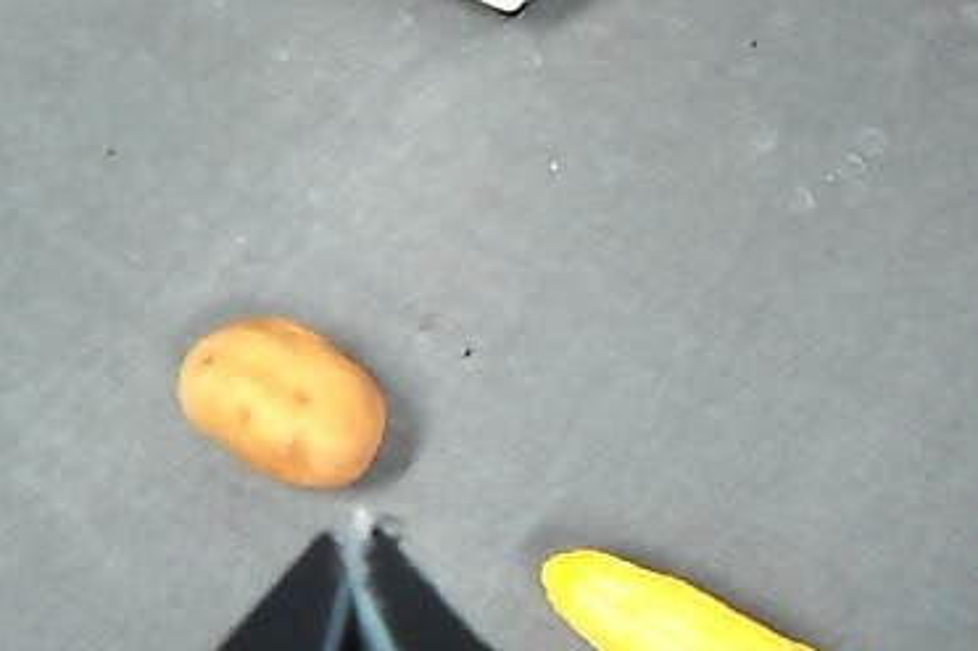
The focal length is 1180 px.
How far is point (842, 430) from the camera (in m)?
0.516
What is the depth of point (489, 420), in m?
0.526
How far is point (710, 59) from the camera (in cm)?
62.0
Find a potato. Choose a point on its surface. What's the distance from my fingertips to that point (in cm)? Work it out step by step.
Where the fingertips would meet: at (365, 615), depth ≈ 12.3 cm
Potato: at (267, 386), depth ≈ 47.9 cm
Ahead = object depth − fingertip depth = 47.9 − 12.3 = 35.6 cm
Right of the fingertips ≈ -3.7 cm
Down from the fingertips ≈ -0.7 cm
Total distance = √(ahead² + right² + down²) = √(35.6² + (-3.7)² + (-0.7)²) = 35.8 cm
